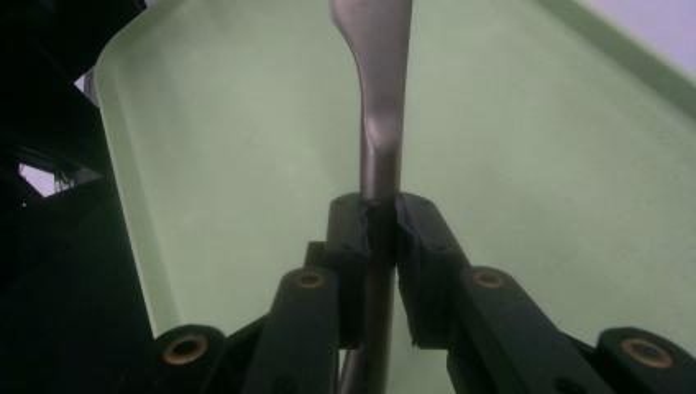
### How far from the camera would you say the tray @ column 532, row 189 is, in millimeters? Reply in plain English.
The camera sees the tray @ column 532, row 189 at a depth of 157mm.

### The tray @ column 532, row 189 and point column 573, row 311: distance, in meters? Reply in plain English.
Between the tray @ column 532, row 189 and point column 573, row 311, the distance is 0.052m.

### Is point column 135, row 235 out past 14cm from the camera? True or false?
True.

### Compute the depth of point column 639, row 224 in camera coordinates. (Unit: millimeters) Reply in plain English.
The estimated depth of point column 639, row 224 from the camera is 139mm.

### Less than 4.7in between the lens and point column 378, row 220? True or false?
True.

